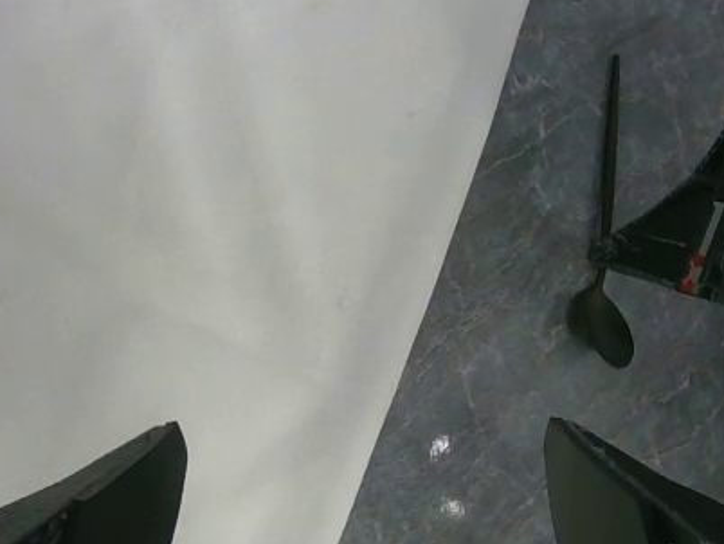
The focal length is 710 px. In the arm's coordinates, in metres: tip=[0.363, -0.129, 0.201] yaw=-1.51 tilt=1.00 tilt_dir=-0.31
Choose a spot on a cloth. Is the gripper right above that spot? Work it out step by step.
Cloth: pixel (126, 175)
Where the gripper would land: (153, 399)
Offset right in the picture ≈ -0.013 m
Offset up in the picture ≈ 0.097 m
Picture right, in the arm's axes = (cos(yaw), sin(yaw)) = (cos(-1.51), sin(-1.51)) = (0.061, -0.998)
Picture up, in the arm's axes = (-sin(yaw), cos(yaw)) = (0.998, 0.061)
Move = offset right × picture right + offset up × picture up = -0.013 × (0.061, -0.998) + 0.097 × (0.998, 0.061) = (0.096, 0.019) m
New position = tip + move = (0.363, -0.129) + (0.096, 0.019) = (0.459, -0.110) m
Distance to move = √(0.096² + 0.019²) = 0.098 m
Lined up (within 0.02 m)? 0.098 ≥ 0.02, so no
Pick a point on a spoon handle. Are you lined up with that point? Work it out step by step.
Spoon handle: pixel (615, 67)
Where the gripper would land: (153, 399)
Offset right in the picture ≈ 0.296 m
Offset up in the picture ≈ 0.210 m
Picture right, in the arm's axes = (cos(yaw), sin(yaw)) = (cos(-1.51), sin(-1.51)) = (0.061, -0.998)
Picture up, in the arm's axes = (-sin(yaw), cos(yaw)) = (0.998, 0.061)
Move = offset right × picture right + offset up × picture up = 0.296 × (0.061, -0.998) + 0.210 × (0.998, 0.061) = (0.228, -0.283) m
New position = tip + move = (0.363, -0.129) + (0.228, -0.283) = (0.591, -0.412) m
Distance to move = √(0.228² + (-0.283)²) = 0.363 m
Lined up (within 0.02 m)? 0.363 ≥ 0.02, so no
